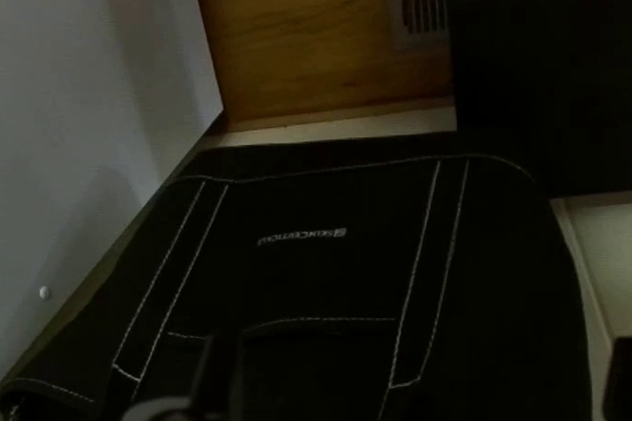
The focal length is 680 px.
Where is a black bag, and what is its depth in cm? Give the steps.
Location: (372, 249)
Opposite edges: (75, 318), (583, 318)
Span in the image = 583 - 75 = 508 px
Physical span ≈ 40.5 cm
Depth = focal length * physical span / span in the image = 680 * 40.5 / 508 = 54.2 cm
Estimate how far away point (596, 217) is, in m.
0.745
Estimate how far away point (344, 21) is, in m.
1.146
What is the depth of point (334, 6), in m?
1.135
